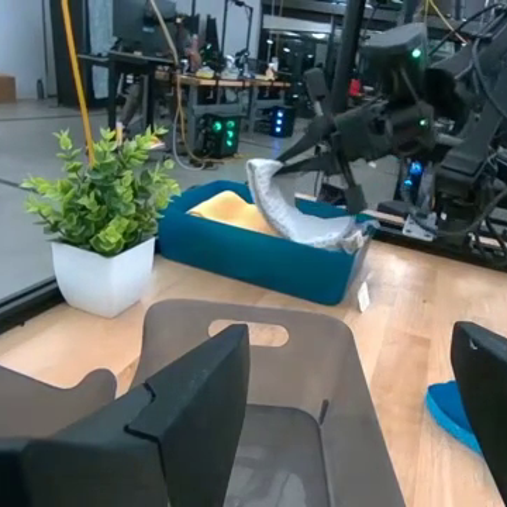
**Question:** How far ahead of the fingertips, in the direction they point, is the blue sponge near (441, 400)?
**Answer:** Close to 0.22 meters.

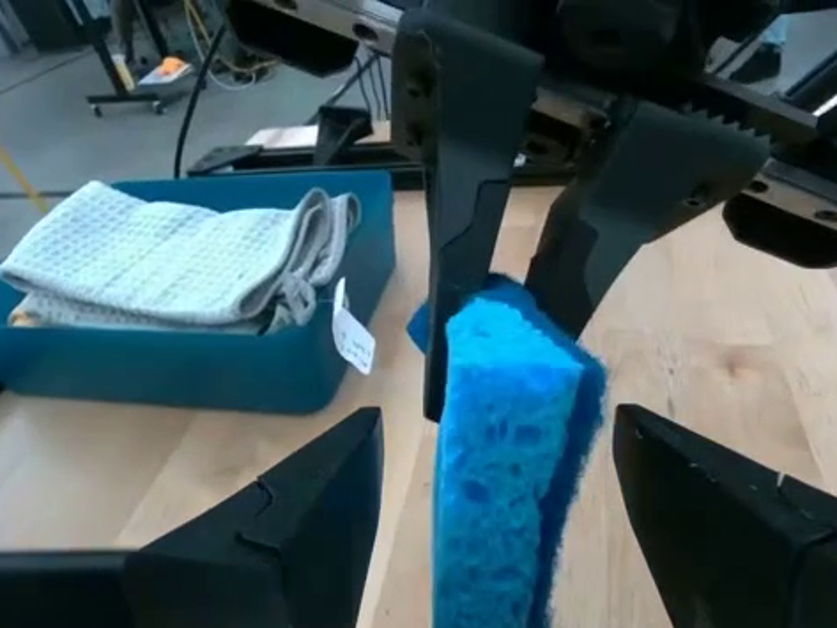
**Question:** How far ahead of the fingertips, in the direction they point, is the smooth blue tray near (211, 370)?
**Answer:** Close to 0.19 meters.

